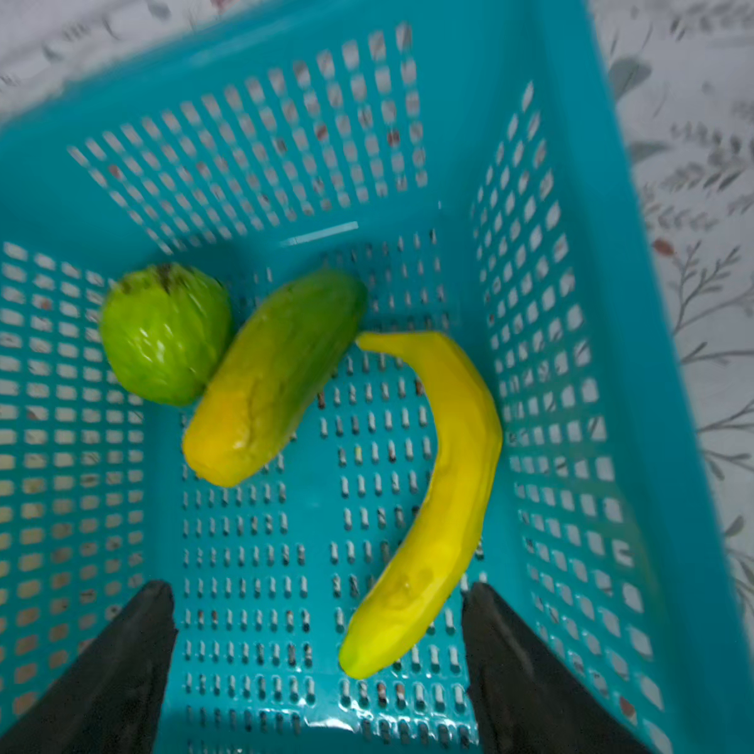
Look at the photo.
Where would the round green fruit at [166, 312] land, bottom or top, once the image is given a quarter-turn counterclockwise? bottom
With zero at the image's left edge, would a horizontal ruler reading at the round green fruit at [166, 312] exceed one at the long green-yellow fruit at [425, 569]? no
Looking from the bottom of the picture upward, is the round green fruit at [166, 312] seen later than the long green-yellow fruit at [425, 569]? yes
